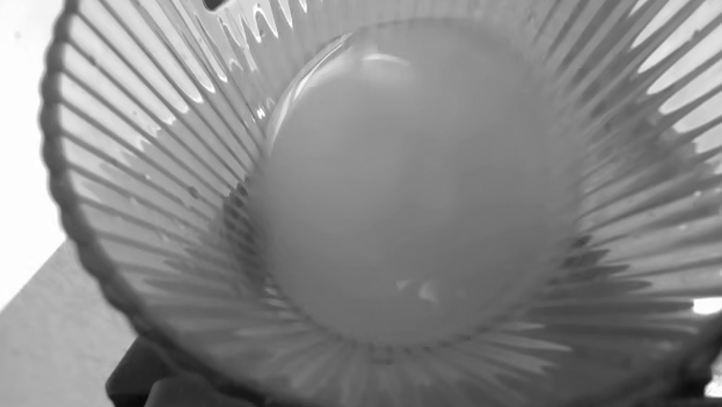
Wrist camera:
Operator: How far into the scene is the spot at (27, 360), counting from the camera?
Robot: 0.407 m
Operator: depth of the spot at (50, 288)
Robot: 0.414 m
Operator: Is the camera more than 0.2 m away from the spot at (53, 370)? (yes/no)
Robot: yes
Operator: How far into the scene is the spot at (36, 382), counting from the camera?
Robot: 0.390 m
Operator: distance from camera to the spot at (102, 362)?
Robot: 0.344 m
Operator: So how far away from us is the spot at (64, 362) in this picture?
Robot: 0.373 m
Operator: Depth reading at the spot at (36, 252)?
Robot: 0.415 m
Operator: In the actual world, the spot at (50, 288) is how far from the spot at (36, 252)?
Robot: 0.044 m
